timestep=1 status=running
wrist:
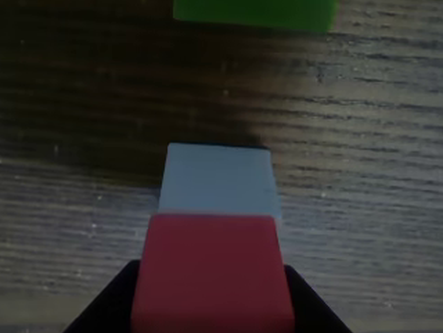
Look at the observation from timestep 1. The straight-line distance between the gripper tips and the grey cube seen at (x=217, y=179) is 2.4 cm.
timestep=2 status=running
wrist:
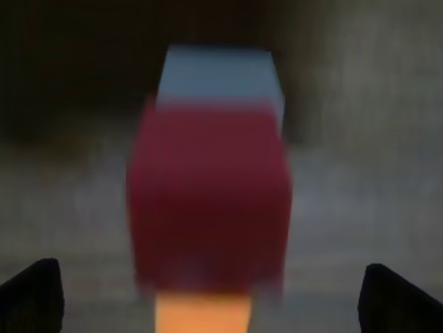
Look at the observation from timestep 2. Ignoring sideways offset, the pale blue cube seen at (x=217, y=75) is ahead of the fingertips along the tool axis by 2.0 cm.
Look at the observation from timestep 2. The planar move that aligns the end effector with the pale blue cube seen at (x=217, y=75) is 0.1 cm right and 4.1 cm up.
